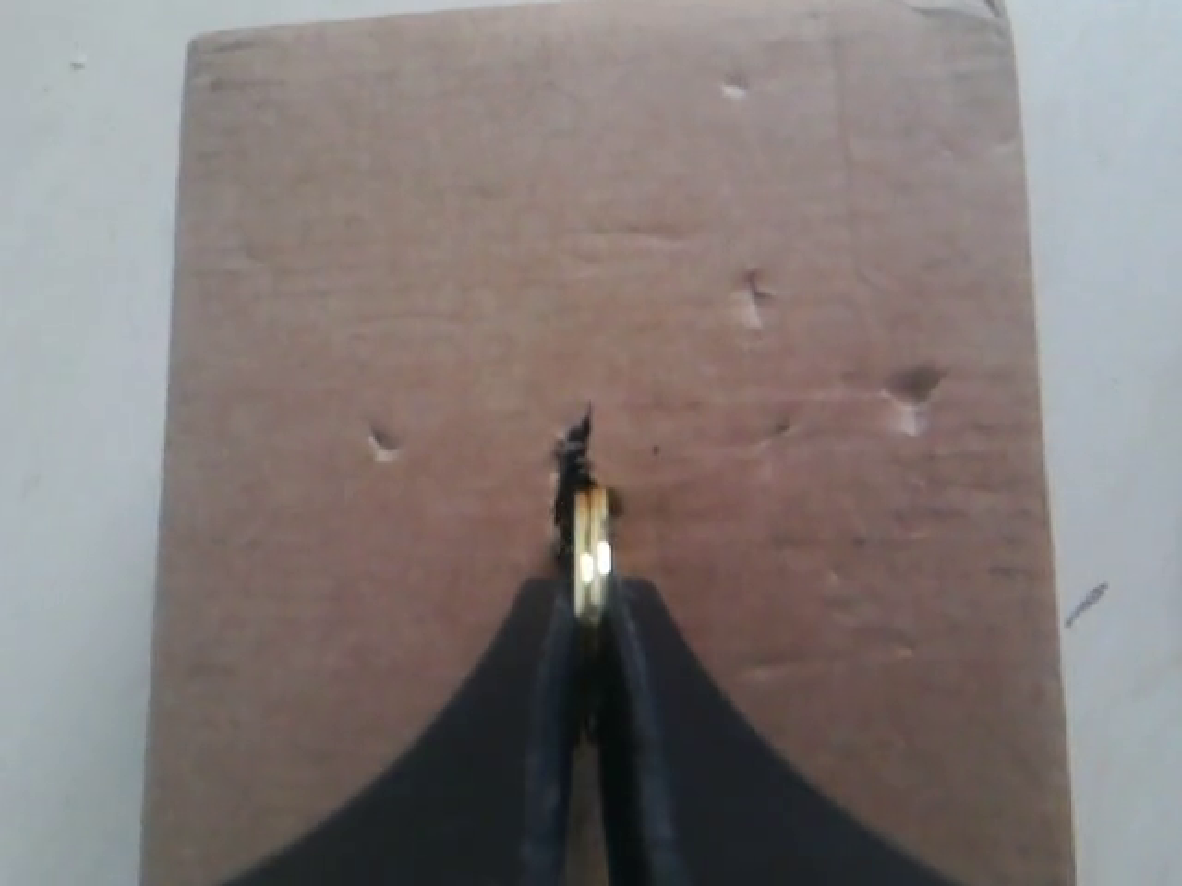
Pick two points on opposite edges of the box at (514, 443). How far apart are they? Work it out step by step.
Physical span ≈ 13.2 cm
Endpoints: (167, 443), (1040, 443)
Apparent span = 1040 - 167 = 873 px
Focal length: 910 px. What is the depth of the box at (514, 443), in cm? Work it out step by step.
Distance = focal length * physical span / apparent span = 910 * 13.2 / 873 = 13.8 cm
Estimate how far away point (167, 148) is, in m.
0.28
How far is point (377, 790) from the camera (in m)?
0.07
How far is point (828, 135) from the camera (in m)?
0.14
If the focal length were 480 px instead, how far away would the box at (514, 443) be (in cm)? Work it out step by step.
Distance = focal length * physical span / apparent span = 480 * 13.2 / 873 = 7.3 cm
